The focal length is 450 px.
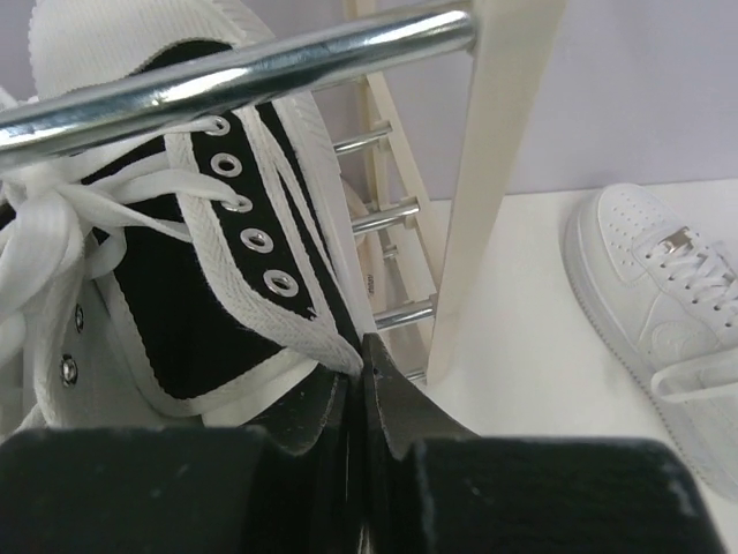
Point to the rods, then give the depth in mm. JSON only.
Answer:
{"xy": [231, 69], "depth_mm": 82}

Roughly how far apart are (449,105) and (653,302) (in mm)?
222

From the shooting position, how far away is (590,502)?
0.031 m

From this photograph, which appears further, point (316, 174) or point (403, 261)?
point (403, 261)

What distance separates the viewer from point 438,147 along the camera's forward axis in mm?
400

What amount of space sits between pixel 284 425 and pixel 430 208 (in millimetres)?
188

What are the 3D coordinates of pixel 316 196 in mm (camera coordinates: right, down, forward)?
(-17, -27, 147)

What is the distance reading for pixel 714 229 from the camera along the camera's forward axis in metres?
0.434

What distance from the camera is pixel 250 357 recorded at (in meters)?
0.147

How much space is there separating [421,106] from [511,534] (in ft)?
1.193

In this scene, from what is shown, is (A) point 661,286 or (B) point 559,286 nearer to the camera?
(A) point 661,286

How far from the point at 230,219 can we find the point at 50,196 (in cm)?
4.8

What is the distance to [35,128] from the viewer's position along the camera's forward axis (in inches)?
3.21

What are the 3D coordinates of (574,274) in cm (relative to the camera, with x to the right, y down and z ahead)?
(19.0, -0.6, 41.6)

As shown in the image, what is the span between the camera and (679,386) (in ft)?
1.052

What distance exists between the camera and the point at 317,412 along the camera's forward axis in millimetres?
82

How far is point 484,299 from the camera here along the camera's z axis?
425 mm

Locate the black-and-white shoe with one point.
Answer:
[196,300]

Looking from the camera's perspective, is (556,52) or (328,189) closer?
(328,189)
